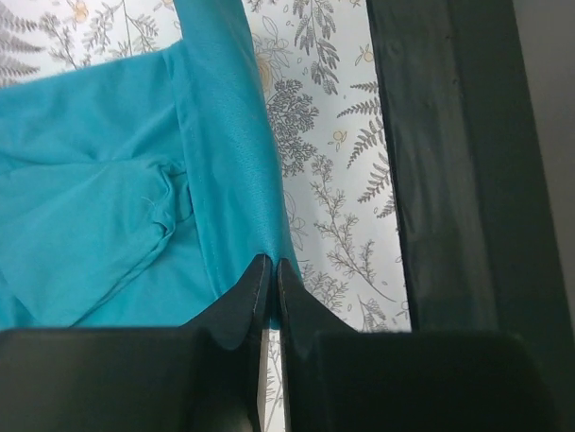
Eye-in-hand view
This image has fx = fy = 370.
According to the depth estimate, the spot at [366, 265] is 295 millimetres from the camera.
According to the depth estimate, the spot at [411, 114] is 308 millimetres from the camera.
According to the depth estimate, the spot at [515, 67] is 315 millimetres from the camera.
